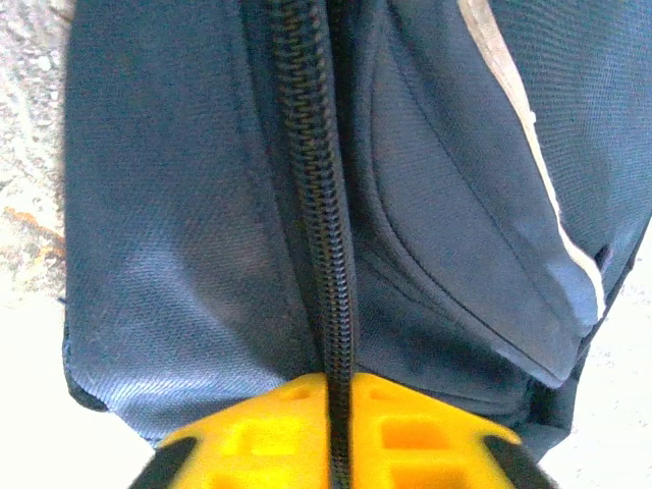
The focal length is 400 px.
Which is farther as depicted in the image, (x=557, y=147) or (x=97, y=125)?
(x=557, y=147)

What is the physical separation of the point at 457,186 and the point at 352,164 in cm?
4.3

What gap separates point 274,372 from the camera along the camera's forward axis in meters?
0.103

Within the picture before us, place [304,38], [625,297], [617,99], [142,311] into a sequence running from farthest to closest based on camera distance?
1. [625,297]
2. [617,99]
3. [142,311]
4. [304,38]

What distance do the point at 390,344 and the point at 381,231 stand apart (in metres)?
0.045

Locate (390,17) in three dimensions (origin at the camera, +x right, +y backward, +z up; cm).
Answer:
(1.3, -9.0, 5.1)

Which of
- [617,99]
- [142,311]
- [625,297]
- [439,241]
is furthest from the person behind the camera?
[625,297]

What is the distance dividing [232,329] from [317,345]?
21 mm

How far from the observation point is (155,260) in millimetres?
91

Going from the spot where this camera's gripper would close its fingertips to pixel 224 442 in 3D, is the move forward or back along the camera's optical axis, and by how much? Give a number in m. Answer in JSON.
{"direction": "back", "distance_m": 0.031}

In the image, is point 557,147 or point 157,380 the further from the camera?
point 557,147

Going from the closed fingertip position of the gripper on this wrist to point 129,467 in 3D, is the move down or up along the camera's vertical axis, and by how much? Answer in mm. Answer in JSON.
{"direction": "down", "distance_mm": 55}

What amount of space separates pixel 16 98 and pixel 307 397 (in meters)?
0.103

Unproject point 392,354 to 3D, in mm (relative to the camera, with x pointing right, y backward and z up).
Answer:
(21, -134, -36)

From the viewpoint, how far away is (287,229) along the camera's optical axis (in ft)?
0.295

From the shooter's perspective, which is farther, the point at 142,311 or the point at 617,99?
the point at 617,99

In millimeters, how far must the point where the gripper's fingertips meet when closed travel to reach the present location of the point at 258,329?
25

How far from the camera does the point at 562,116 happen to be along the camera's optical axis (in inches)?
5.44

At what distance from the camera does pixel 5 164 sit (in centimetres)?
10.3

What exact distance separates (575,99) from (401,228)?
0.087 meters

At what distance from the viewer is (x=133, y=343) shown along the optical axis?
0.099m

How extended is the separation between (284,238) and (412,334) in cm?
6.8

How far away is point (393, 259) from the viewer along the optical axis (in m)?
0.114

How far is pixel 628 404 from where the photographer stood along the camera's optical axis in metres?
0.569

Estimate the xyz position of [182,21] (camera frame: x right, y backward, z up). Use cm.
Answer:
(-2.9, -7.6, 4.3)

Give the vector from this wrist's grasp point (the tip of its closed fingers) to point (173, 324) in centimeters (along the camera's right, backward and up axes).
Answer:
(-4.0, -0.4, 1.6)

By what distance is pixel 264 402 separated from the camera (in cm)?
7.5
